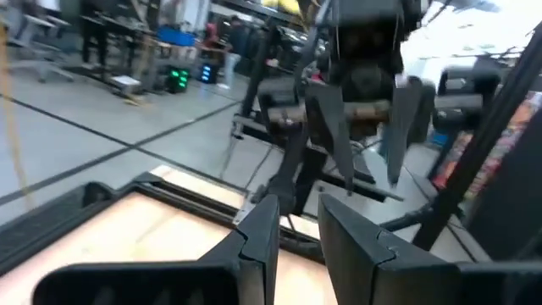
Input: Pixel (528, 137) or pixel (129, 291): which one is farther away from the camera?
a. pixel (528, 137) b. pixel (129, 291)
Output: a
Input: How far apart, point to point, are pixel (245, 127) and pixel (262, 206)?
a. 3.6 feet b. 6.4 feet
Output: a
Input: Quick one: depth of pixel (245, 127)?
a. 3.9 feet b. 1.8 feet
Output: a
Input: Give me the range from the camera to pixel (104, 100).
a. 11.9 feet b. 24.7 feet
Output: a
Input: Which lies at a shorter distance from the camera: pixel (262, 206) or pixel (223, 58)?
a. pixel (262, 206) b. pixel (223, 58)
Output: a
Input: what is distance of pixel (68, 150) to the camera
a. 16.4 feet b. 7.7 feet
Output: b
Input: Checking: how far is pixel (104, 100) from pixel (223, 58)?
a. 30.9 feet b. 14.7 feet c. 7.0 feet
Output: c
